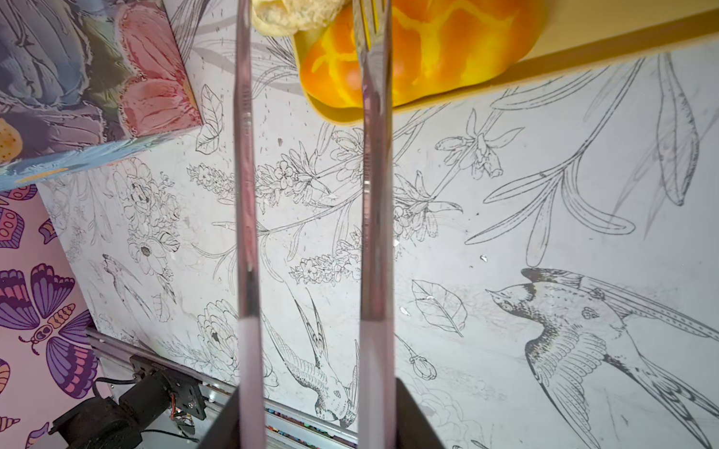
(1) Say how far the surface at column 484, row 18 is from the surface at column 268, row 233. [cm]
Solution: Approximately 23.4 cm.
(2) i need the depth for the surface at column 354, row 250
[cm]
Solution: Approximately 26.9 cm.
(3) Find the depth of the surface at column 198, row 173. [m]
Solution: Approximately 0.324 m.
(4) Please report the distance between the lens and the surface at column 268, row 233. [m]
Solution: Approximately 0.308 m.
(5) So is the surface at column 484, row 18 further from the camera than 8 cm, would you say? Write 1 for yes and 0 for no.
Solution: 1
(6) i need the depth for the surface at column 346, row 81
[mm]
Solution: Approximately 181 mm.
